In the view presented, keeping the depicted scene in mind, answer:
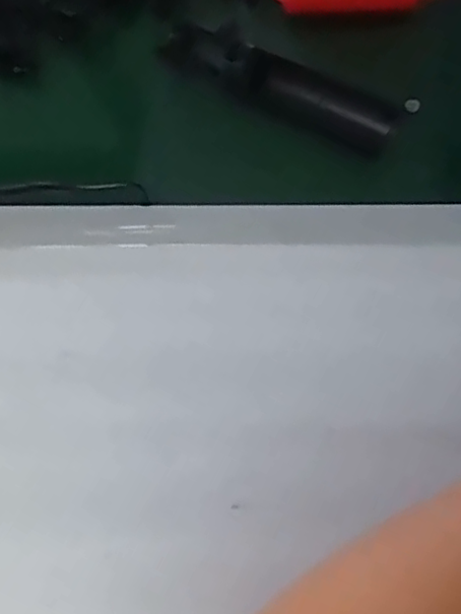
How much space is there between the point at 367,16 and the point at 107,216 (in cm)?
22.9

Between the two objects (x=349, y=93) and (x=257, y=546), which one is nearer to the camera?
(x=257, y=546)

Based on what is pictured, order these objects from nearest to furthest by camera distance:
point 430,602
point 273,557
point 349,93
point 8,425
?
point 430,602 → point 273,557 → point 8,425 → point 349,93

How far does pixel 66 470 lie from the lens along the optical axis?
0.324 m

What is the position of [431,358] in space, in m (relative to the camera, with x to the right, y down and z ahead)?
(0.101, 0.026, 0.333)

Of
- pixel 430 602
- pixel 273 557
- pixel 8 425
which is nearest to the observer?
pixel 430 602

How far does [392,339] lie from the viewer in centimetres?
33.8

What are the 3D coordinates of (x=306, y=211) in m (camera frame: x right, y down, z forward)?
(0.044, -0.056, 0.384)

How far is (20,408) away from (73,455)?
0.124ft

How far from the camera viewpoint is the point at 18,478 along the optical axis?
0.325 m

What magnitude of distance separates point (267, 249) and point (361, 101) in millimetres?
118

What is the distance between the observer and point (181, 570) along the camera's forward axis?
0.306m

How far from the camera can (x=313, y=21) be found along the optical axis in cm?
45.9

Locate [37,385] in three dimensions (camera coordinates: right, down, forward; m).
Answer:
(-0.098, 0.040, 0.342)

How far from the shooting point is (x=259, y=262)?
1.197ft

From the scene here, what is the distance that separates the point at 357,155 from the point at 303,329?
13.2cm

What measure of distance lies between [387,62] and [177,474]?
0.329 meters

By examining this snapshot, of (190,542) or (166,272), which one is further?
(166,272)

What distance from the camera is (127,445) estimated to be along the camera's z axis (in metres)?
0.326

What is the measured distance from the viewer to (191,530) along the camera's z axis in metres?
0.309

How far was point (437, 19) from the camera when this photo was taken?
1.459ft

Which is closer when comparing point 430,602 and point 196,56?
point 430,602

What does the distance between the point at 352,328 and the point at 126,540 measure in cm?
15.2
